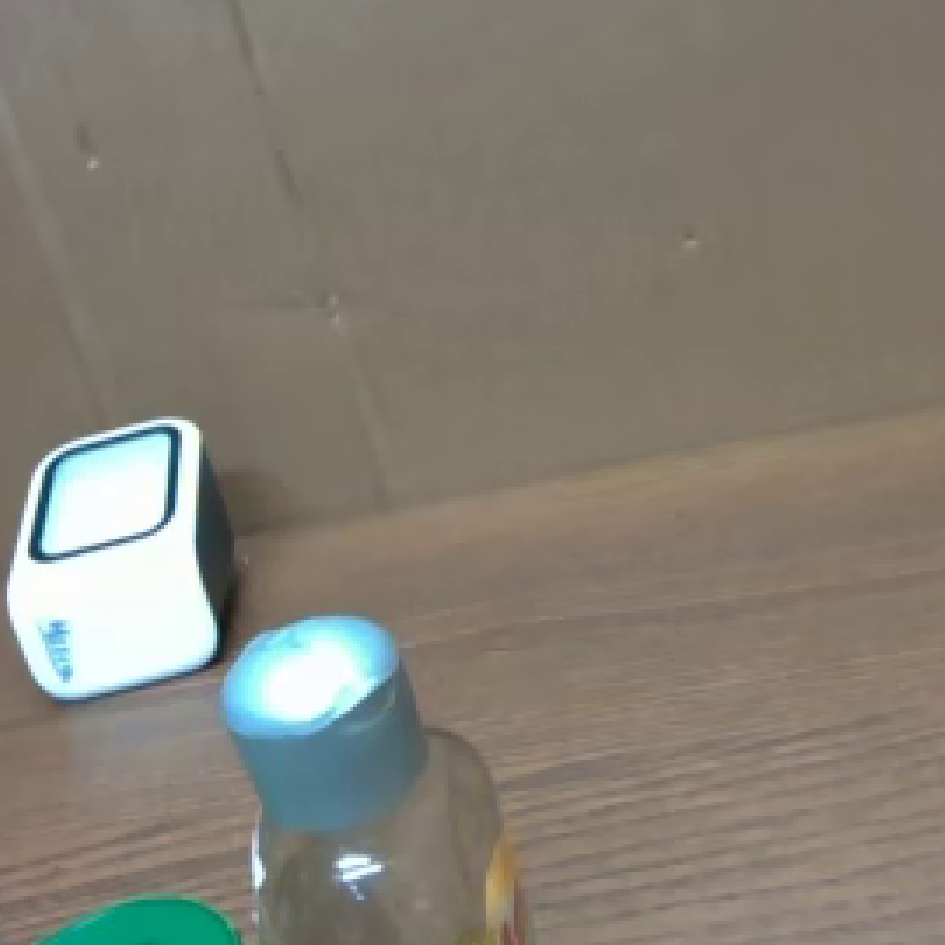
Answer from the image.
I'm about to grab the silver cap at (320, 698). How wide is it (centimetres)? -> Around 2.9 cm
